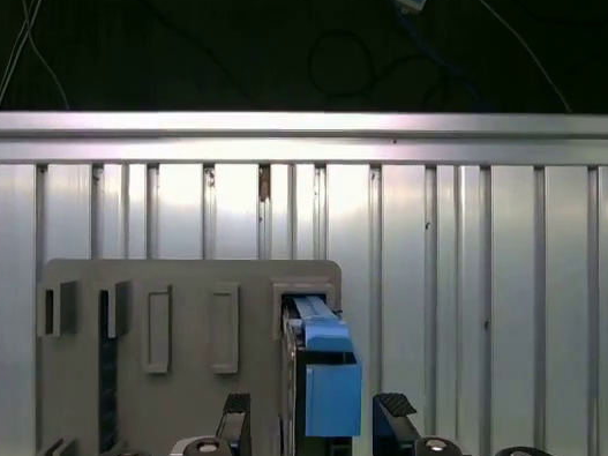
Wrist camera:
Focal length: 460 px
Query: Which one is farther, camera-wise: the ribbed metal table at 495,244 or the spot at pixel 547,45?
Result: spot at pixel 547,45
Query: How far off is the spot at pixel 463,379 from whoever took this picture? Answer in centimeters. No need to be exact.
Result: 33
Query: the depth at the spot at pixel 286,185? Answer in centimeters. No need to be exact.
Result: 33
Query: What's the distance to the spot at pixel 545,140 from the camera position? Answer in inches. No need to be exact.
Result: 13
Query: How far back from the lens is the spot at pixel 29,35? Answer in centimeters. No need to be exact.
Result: 115
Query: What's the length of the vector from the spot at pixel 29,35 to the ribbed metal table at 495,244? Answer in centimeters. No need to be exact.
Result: 127
